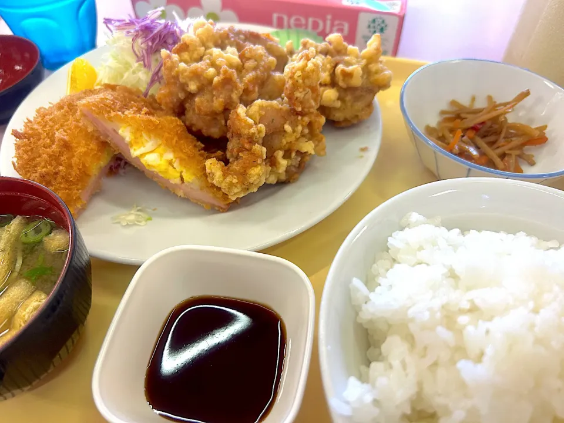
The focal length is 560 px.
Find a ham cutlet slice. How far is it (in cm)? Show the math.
Position in the image: (154, 143)
Edges: (94, 95), (228, 207)
Size in the image = sqrt((228 - 94)^2 + (207 - 95)^2) = 175 px
True size ≈ 10.4 cm
Distance = focal length * true size / size in the image = 560 * 10.4 / 175 = 33.3 cm
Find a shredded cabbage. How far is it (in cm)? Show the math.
Position in the image: (138, 51)
Edges: (114, 83), (163, 9)
Size in the image = sqrt((163 - 114)^2 + (83 - 9)^2) = 89 px
True size ≈ 6.5 cm
Distance = focal length * true size / size in the image = 560 * 6.5 / 89 = 40.9 cm
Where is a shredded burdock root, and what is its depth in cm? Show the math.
Position in the image: (487, 134)
Edges: (426, 126), (543, 143)
Size in the image = sqrt((543 - 426)^2 + (143 - 126)^2) = 118 px
True size ≈ 7.8 cm
Distance = focal length * true size / size in the image = 560 * 7.8 / 118 = 37.0 cm
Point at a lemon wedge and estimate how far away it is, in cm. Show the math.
Position in the image: (80, 76)
Edges: (71, 93), (88, 61)
Size in the image = sqrt((88 - 71)^2 + (93 - 61)^2) = 36 px
True size ≈ 2.5 cm
Distance = focal length * true size / size in the image = 560 * 2.5 / 36 = 38.9 cm
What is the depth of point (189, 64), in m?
0.342
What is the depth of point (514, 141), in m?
0.364
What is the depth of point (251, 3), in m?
0.464
